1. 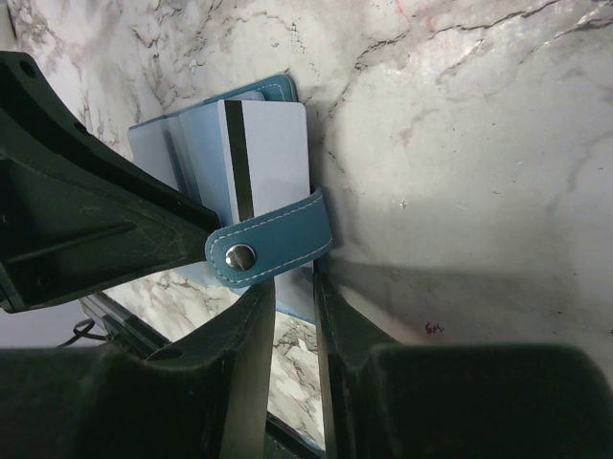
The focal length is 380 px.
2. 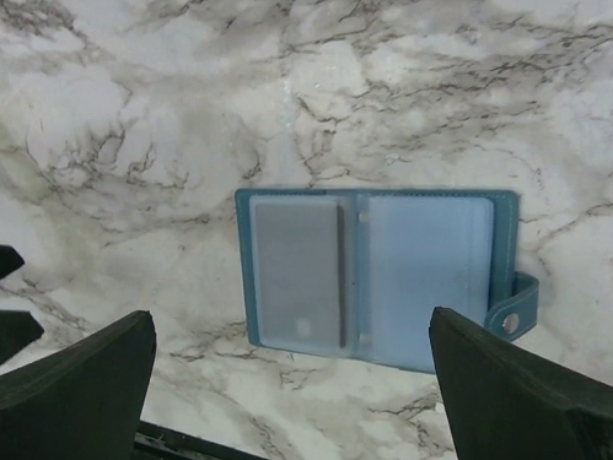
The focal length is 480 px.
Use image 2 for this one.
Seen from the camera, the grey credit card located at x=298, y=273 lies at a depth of 28 centimetres.
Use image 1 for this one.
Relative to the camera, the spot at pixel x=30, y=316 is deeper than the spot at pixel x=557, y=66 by 59 centimetres.
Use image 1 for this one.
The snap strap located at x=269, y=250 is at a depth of 13 centimetres.
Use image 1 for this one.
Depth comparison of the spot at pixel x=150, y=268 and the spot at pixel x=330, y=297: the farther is the spot at pixel x=150, y=268.
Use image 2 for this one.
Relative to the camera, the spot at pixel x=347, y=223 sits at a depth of 27 centimetres.
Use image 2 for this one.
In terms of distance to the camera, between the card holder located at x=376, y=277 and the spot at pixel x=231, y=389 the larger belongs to the spot at pixel x=231, y=389.
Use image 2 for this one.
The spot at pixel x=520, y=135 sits 23 centimetres from the camera.
